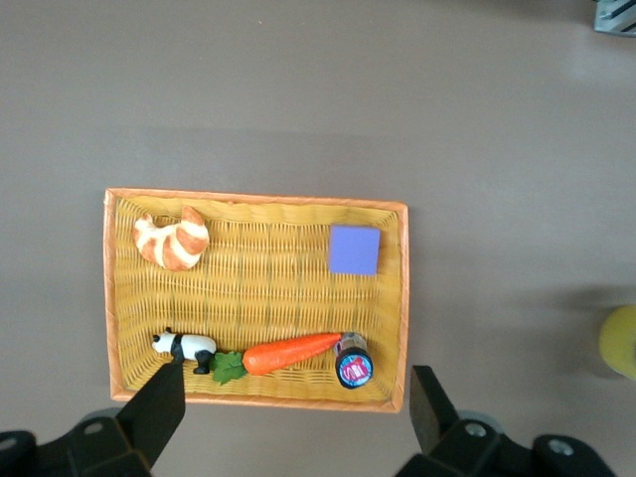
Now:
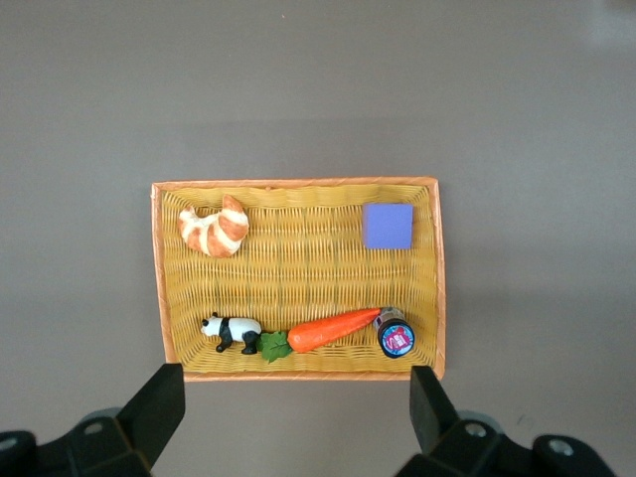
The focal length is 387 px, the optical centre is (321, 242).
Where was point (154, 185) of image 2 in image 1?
[108, 190]
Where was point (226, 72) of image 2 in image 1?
[196, 75]
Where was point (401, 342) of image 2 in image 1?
[359, 372]
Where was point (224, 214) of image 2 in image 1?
[182, 226]
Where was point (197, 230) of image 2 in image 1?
[152, 240]
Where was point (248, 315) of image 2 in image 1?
[204, 332]
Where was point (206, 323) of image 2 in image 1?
[157, 339]
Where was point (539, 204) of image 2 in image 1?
[510, 235]
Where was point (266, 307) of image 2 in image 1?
[223, 325]
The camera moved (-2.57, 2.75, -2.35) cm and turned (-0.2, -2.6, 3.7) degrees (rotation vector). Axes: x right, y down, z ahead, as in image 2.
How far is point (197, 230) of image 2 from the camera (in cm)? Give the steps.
Same point in image 1: (152, 240)
Lens distortion: small
With the camera's turn undone = (152, 240) rotated by (0.2, 2.6, -3.7) degrees = (173, 249)
Parallax in x = 173 - 197 = -24 px
Pixels from centre = 173 - 321 = -148 px
Depth = (focal length * move right - pixels from centre * move ahead) / parallax = (387 * (-2.57) - (-148) * (-2.35)) / (-24) = (-994.59 - 347.8) / (-24) = -1342.39 / (-24) = 55.9 cm
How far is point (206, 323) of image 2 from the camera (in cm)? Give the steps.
Same point in image 1: (157, 339)
Lens distortion: small
With the camera's turn undone = (157, 339) rotated by (0.2, 2.6, -3.7) degrees = (184, 346)
Parallax in y = 346 - 323 = 23 px
Pixels from centre = 346 - 242 = 104 px
Depth = (focal length * move down - pixels from centre * move ahead) / parallax = (387 * 2.75 - 104 * (-2.35)) / 23 = (1064.25 - (-244.4)) / 23 = 1308.65 / 23 = 56.9 cm
